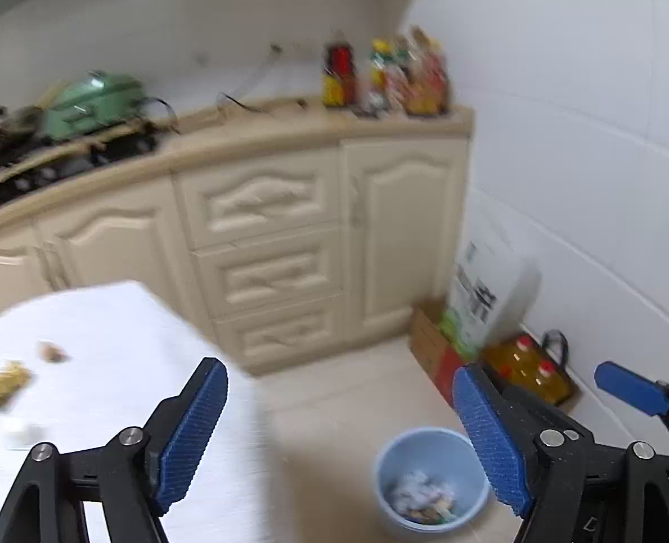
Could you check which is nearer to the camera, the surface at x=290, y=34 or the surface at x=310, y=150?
surface at x=310, y=150
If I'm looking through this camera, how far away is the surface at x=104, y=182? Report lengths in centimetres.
64
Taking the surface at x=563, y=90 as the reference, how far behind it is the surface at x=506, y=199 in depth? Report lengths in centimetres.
28
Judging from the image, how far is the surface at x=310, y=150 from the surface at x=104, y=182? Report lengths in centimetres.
48
